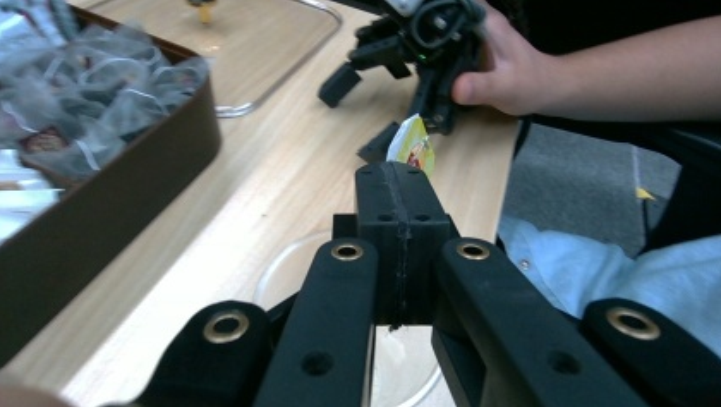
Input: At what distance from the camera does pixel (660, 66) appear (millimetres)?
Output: 315mm
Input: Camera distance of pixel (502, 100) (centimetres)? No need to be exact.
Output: 29cm
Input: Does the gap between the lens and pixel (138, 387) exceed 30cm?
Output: no
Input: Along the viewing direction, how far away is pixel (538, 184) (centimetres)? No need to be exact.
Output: 120cm
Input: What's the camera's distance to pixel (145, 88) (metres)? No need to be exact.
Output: 0.24m
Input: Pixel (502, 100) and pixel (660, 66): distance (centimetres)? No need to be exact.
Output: 15cm
